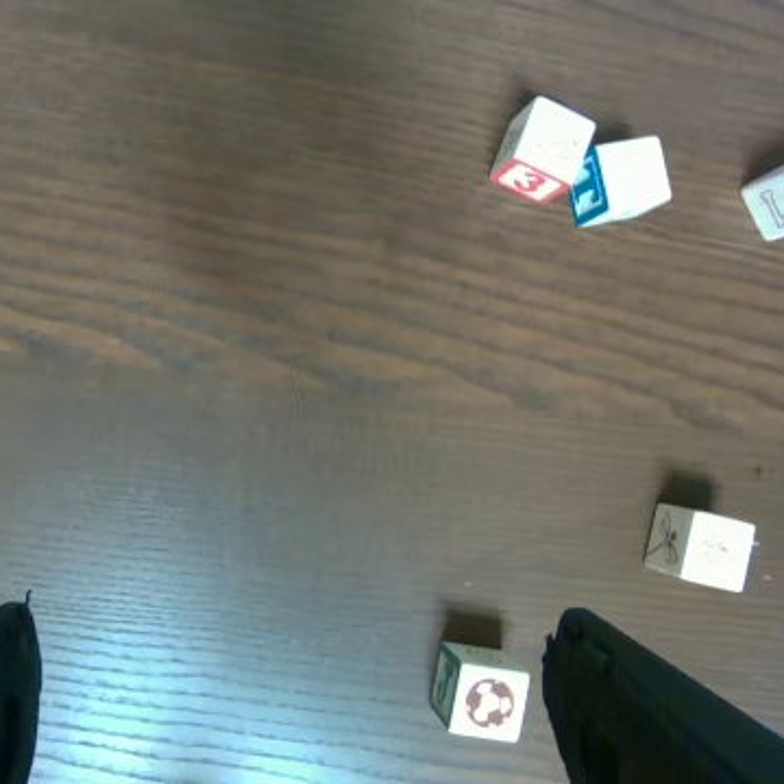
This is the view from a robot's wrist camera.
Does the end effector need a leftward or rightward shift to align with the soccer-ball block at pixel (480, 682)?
right
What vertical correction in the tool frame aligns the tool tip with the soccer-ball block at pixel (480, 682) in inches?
down: 6.4 inches
